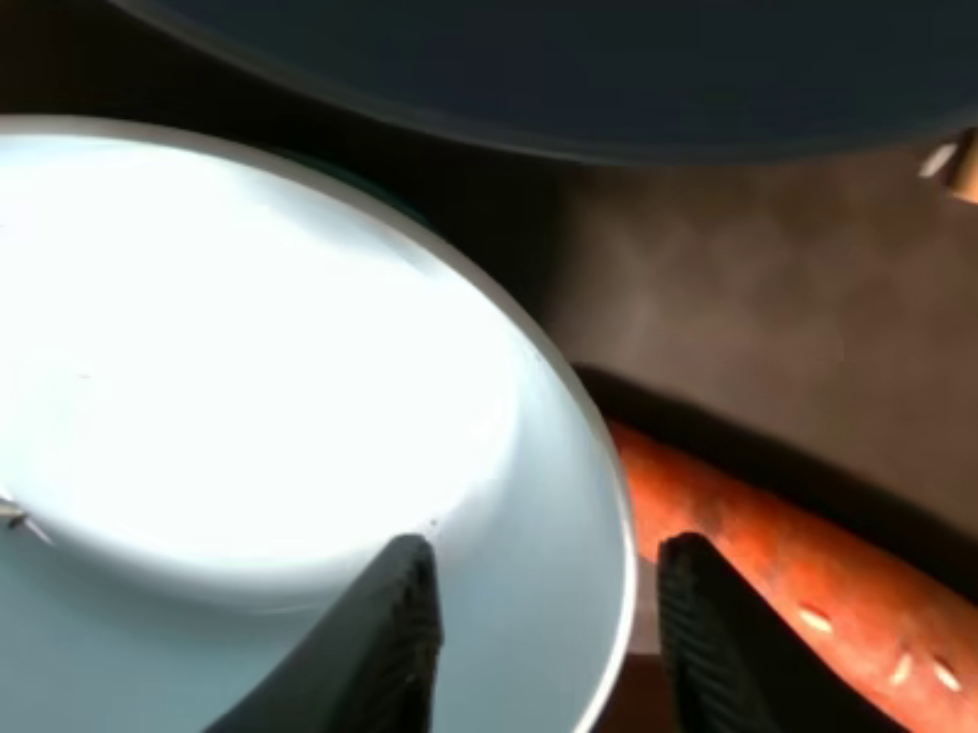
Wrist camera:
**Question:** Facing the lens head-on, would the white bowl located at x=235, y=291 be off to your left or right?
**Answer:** right

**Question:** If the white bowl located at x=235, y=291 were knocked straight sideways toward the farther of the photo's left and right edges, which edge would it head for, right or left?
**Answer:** right

